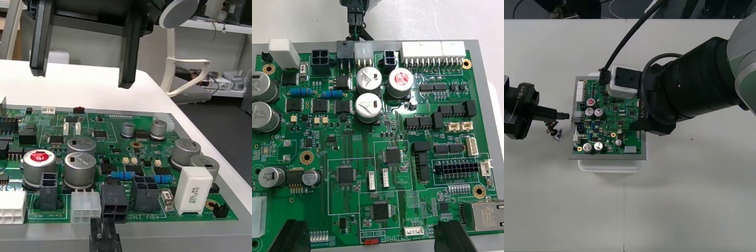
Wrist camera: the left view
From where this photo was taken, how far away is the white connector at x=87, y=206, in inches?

5.4 inches

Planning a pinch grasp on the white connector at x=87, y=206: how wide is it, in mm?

15 millimeters

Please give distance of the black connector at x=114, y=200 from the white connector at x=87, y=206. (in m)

0.014 meters

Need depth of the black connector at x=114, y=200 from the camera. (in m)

0.139 meters

